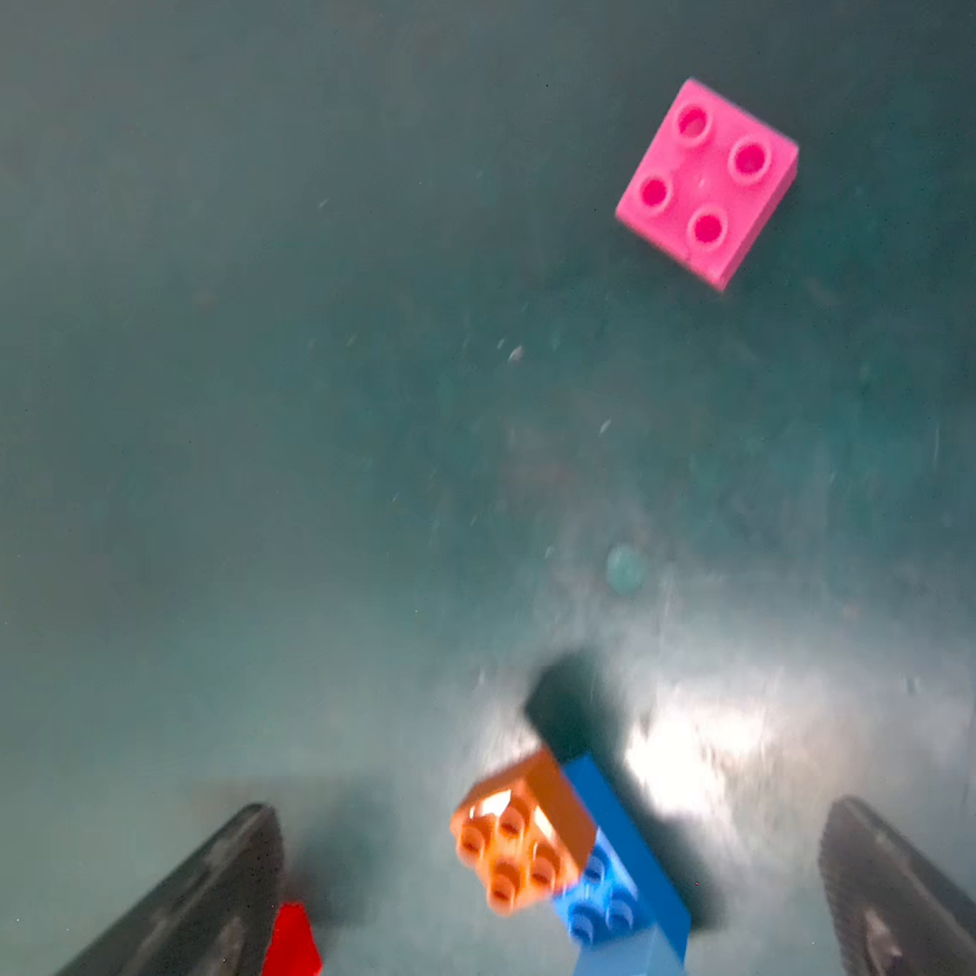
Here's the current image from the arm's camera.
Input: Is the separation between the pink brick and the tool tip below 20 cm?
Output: yes
